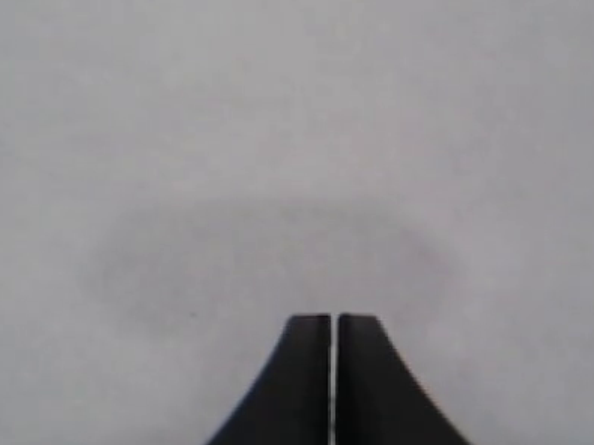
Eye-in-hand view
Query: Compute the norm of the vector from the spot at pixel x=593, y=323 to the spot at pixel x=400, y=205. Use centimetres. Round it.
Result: 6cm.
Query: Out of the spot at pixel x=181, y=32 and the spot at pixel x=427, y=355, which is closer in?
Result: The spot at pixel x=427, y=355.
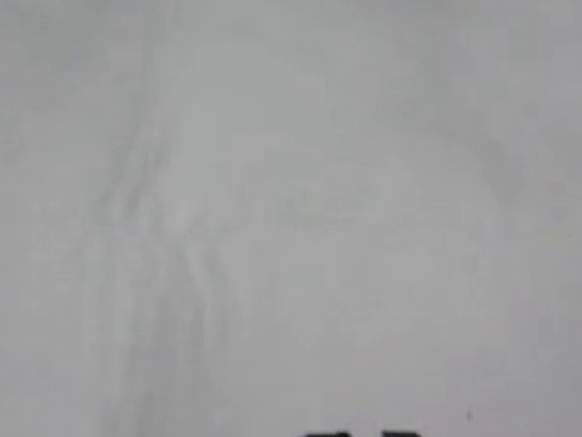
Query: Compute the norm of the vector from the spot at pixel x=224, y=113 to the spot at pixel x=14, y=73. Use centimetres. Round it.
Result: 9cm.
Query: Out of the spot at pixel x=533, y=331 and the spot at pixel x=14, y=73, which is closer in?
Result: The spot at pixel x=533, y=331.
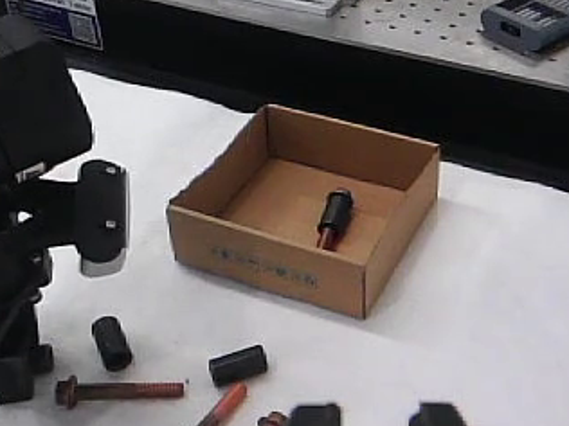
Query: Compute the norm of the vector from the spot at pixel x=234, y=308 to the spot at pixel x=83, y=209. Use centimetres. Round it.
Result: 17cm.
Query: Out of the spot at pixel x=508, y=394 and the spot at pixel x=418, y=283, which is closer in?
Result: The spot at pixel x=508, y=394.
